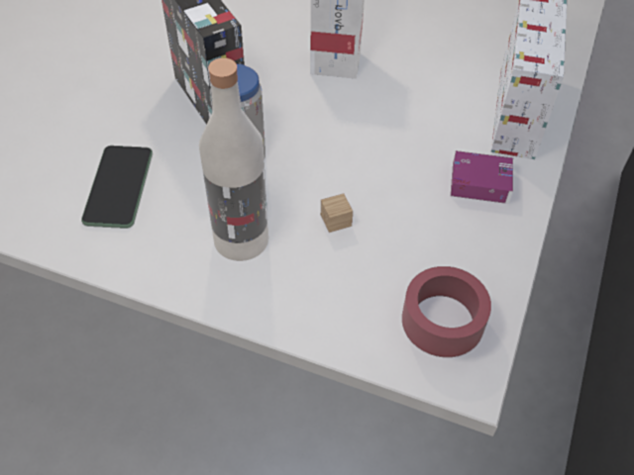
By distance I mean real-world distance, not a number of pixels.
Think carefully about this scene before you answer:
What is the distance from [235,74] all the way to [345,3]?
15.73 inches

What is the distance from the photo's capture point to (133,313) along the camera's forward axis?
1.74m

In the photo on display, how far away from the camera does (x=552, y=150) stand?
1.16 m

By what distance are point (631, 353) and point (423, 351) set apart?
51.8 centimetres

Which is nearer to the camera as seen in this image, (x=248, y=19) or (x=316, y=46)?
(x=316, y=46)

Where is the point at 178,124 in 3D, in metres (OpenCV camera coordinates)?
(-0.216, -0.177, 1.184)

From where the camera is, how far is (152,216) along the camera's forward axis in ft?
3.51

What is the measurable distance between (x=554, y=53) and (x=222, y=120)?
0.49 metres

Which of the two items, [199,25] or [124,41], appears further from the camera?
[124,41]

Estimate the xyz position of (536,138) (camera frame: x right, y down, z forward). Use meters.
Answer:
(0.322, -0.146, 1.112)

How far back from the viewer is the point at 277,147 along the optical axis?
115.6 centimetres

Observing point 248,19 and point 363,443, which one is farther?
point 363,443

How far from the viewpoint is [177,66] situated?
1.20m

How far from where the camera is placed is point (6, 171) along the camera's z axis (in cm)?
111.9

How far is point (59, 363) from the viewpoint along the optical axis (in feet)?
5.44

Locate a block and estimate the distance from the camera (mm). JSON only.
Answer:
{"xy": [336, 213], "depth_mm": 1033}

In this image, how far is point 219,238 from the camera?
1.00 metres

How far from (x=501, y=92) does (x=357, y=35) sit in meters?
0.24
